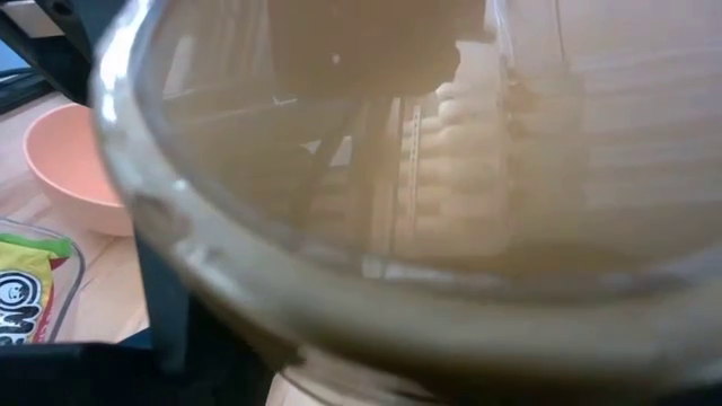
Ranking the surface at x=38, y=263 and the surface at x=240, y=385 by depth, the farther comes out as the surface at x=38, y=263.
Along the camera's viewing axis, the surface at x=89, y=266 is 30.1 centimeters out.
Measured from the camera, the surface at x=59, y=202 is 27.4 centimeters away.
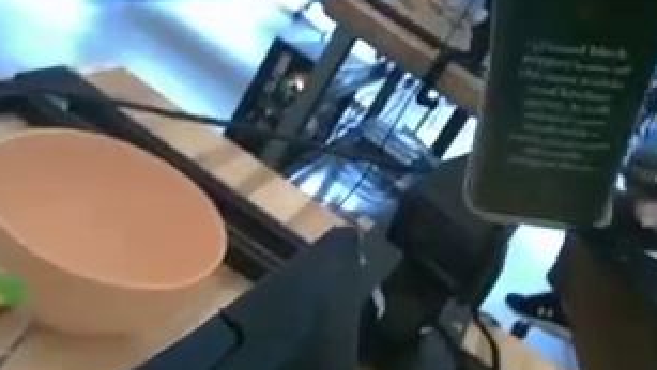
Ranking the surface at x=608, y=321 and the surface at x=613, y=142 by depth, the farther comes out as the surface at x=613, y=142.
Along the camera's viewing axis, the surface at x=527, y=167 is 13.4 centimeters out.
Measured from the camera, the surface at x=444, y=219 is 50.7 centimeters away.
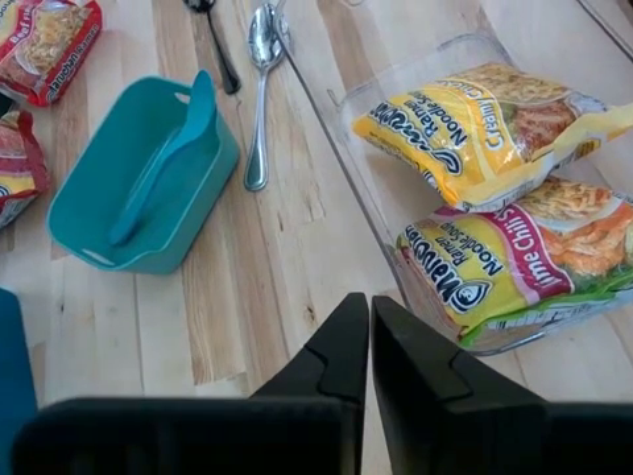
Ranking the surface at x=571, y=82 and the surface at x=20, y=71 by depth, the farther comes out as the surface at x=20, y=71.
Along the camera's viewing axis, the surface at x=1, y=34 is 45.0 centimeters out.
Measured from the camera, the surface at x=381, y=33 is 37.8 centimeters away.
